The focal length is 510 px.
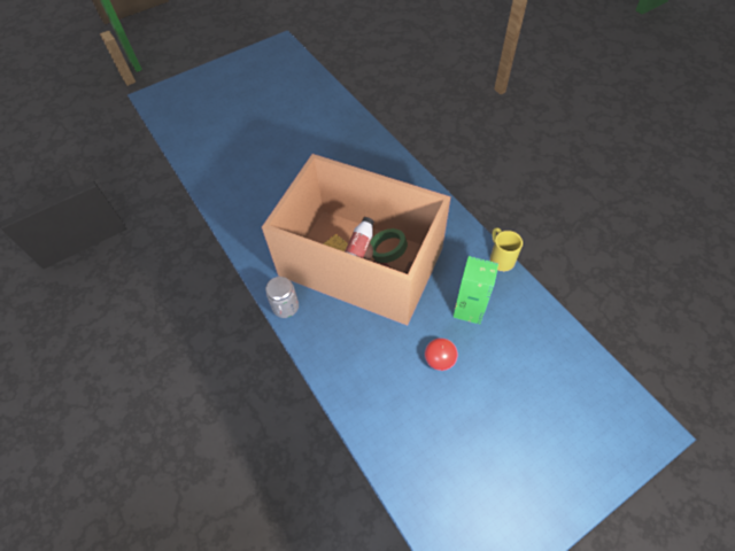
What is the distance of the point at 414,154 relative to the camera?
2.52 meters

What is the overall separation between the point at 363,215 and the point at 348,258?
0.31 m

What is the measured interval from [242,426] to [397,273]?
1.03 m

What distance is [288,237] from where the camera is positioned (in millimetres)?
1197

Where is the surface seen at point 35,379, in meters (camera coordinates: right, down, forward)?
(-1.272, 0.398, 1.956)

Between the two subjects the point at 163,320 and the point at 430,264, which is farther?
the point at 163,320

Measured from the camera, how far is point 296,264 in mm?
1296

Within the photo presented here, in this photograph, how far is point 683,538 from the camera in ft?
5.26

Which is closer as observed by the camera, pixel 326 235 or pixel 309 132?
pixel 326 235

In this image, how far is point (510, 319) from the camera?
130.8 cm

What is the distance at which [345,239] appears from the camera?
145.5 cm

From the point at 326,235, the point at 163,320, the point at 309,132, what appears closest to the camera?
the point at 326,235

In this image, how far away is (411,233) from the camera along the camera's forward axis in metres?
1.41

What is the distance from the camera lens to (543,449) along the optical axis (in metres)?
1.14

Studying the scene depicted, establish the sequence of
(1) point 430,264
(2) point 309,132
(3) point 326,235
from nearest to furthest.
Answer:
(1) point 430,264 → (3) point 326,235 → (2) point 309,132

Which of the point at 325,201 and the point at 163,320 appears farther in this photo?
the point at 163,320

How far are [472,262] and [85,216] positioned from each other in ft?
5.71

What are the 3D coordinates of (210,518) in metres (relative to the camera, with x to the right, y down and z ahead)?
(-0.515, 0.798, 1.679)

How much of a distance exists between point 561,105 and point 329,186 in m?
1.81

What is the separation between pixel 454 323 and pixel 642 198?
1.52 metres

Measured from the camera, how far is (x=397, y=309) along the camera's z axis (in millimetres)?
1259

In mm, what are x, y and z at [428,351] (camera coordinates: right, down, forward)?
(145, 180, 1207)

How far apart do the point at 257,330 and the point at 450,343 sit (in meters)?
1.04
